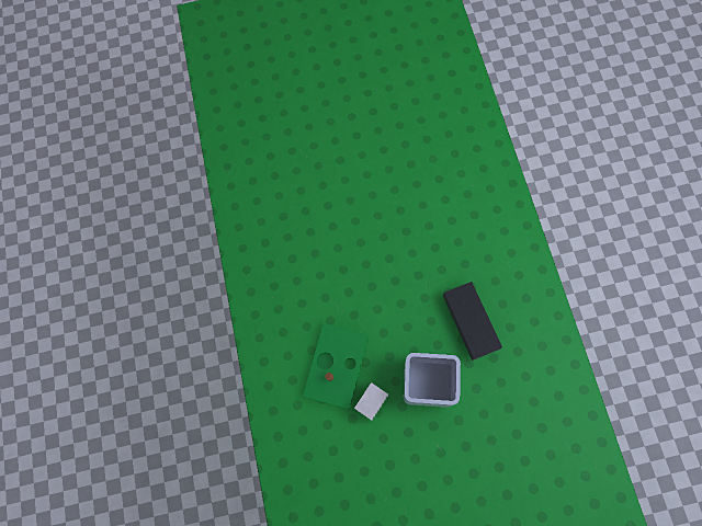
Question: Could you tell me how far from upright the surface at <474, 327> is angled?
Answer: ~90 degrees

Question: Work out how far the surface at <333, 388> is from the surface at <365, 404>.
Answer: ~7 centimeters

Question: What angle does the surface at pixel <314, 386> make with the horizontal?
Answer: ~0 degrees

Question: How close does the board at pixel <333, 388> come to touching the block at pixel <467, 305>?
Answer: ~16 centimeters

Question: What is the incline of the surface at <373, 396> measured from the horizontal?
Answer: ~0 degrees

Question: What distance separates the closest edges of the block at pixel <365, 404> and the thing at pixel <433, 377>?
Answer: ~3 centimeters

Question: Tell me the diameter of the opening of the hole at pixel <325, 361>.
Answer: ~3 centimeters

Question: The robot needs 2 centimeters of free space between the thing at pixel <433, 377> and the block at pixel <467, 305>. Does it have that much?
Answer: yes

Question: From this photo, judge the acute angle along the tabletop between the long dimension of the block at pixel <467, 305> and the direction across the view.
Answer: ~69 degrees

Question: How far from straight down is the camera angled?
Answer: ~17 degrees

